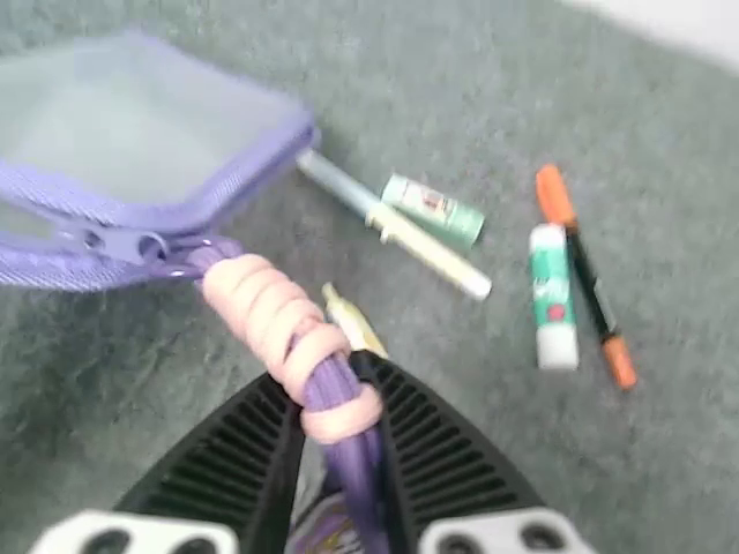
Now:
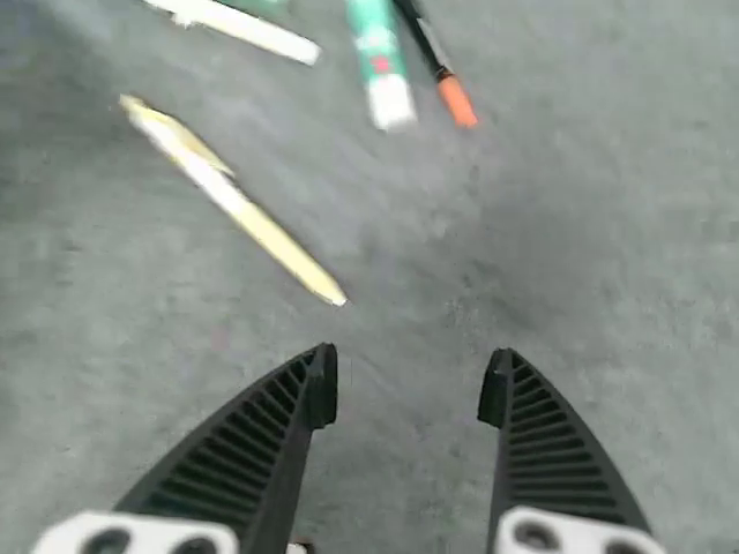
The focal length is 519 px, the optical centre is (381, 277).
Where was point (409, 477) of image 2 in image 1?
out of view
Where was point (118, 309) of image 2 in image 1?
hidden
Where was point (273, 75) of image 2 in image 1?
[452, 297]
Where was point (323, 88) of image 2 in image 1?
[494, 318]
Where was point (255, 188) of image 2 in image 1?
hidden
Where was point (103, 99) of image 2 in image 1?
[307, 285]
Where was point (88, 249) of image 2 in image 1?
hidden
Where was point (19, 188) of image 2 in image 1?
[216, 343]
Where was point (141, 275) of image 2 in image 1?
hidden
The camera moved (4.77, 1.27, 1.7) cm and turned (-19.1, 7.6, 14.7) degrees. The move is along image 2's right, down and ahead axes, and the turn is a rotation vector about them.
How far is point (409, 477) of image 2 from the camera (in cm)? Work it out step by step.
Same point in image 1: out of view, so can't triangulate
Depth ~ 26.0 cm
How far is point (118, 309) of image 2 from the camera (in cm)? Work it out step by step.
Same point in image 1: hidden, so can't triangulate
Depth ~ 24.5 cm
